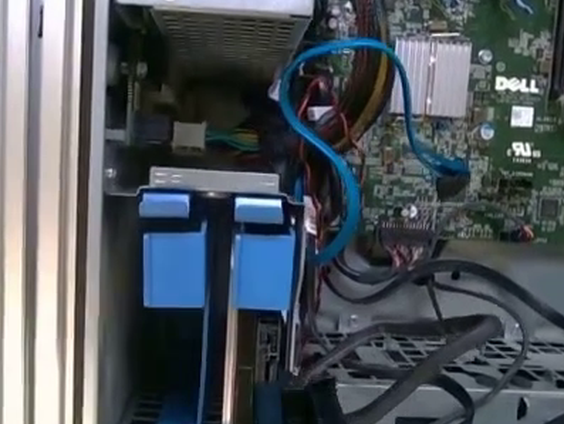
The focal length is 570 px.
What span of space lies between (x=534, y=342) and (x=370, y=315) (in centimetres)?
10.3

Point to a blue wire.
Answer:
[340,168]

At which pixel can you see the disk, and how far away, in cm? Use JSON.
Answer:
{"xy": [257, 360], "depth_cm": 20.2}

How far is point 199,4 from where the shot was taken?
17.7 centimetres

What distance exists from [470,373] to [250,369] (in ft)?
0.462

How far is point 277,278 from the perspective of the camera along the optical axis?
0.195 m

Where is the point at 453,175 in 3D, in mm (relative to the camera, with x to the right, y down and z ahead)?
(100, -21, 338)

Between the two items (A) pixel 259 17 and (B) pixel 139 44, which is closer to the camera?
(A) pixel 259 17

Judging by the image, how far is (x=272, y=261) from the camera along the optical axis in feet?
0.637

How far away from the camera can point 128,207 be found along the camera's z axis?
7.64 inches

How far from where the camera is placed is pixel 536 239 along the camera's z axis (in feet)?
1.153

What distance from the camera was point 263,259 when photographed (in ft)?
0.636

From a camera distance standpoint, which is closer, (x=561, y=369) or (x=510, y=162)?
(x=561, y=369)

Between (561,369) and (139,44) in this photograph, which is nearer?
(139,44)

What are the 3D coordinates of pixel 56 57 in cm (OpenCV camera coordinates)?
(-13.5, -9.2, 33.1)

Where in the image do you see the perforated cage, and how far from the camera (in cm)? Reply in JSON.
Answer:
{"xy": [475, 360], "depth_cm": 30.8}

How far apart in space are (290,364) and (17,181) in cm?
21.8

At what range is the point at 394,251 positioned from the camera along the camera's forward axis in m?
0.335

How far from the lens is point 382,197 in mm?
336

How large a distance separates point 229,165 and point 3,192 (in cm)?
15.5
